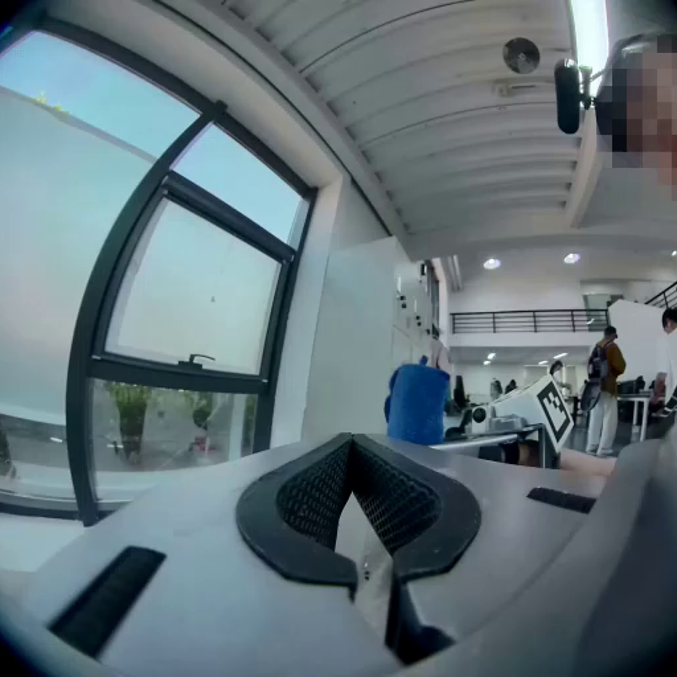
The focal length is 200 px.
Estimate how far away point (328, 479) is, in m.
0.082
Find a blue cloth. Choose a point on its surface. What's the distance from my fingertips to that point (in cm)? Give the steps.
Where the fingertips would meet: at (361, 429), depth ≈ 11.0 cm
Blue cloth: at (414, 405), depth ≈ 14.1 cm
Ahead = object depth - fingertip depth = 14.1 - 11.0 = 3.1 cm
Right of the fingertips ≈ 4.2 cm
Down from the fingertips ≈ -0.3 cm
Straight-line distance = √(ahead² + right² + down²) = √(3.1² + 4.2² + (-0.3)²) = 5.2 cm
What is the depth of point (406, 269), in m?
1.008
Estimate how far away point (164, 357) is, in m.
0.723
